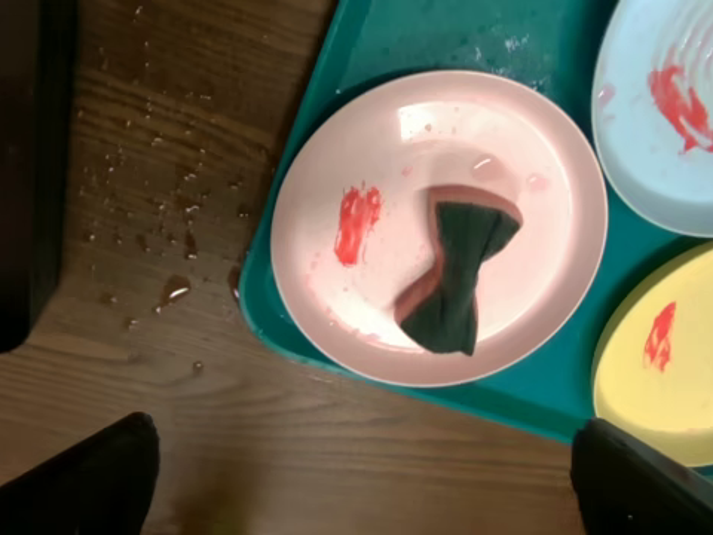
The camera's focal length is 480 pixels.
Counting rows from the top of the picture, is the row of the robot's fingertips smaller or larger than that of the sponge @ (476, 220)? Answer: larger
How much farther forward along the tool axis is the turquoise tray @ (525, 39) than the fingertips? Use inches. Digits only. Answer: 7.9
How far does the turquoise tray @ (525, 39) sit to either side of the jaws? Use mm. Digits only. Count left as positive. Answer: -80
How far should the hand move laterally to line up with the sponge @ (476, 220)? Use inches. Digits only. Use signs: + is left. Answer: -2.2
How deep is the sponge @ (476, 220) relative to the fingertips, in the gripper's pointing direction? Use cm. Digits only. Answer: 16.5
